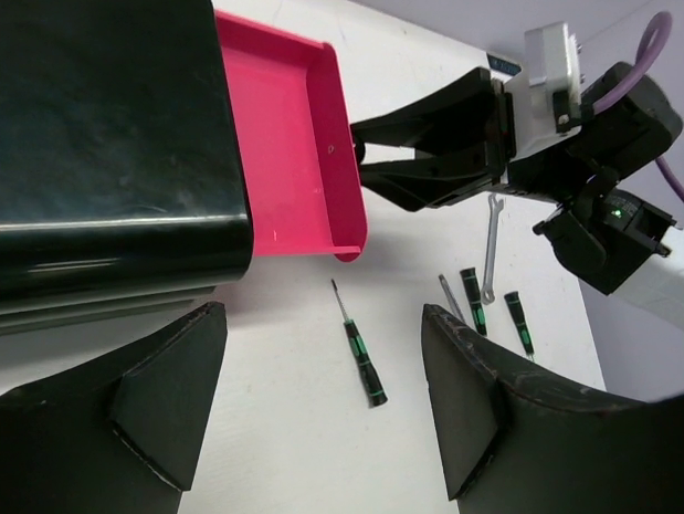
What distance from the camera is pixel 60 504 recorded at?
0.215ft

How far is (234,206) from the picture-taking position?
24.3cm

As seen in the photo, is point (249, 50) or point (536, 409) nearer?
point (536, 409)

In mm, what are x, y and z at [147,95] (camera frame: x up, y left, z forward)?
(86, 103, 228)

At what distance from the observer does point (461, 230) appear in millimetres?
633

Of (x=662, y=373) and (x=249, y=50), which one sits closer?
(x=249, y=50)

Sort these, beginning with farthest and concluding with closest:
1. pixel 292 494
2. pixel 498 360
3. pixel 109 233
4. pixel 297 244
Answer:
pixel 292 494, pixel 297 244, pixel 109 233, pixel 498 360

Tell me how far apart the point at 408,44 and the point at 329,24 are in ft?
0.475

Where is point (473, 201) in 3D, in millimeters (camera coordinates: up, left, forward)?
(84, -201, 665)

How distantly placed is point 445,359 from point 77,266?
17.9 centimetres

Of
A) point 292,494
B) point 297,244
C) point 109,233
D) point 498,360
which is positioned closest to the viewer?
point 498,360

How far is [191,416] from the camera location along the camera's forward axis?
0.114m

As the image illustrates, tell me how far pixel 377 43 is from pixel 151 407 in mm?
636

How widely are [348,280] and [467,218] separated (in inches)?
9.75

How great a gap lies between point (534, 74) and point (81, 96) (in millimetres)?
244

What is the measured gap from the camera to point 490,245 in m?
0.660

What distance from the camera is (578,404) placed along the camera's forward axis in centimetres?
6.4

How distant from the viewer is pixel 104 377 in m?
0.081

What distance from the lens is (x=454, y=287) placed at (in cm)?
59.7

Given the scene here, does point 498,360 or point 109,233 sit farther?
point 109,233

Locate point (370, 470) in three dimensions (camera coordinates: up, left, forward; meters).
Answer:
(-0.227, -0.031, 0.457)

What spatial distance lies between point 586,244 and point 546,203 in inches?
19.19

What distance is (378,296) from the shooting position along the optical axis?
0.519 m
